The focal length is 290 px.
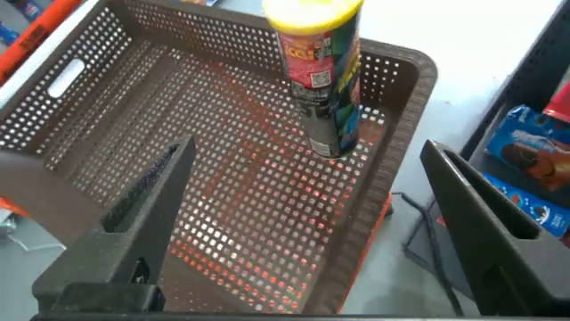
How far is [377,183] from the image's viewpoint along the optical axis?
0.918 ft

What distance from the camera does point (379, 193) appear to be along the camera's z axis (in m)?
0.275

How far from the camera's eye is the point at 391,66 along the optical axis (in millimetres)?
338

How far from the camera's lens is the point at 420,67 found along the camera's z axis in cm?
32.0

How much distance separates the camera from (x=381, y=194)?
10.80 inches
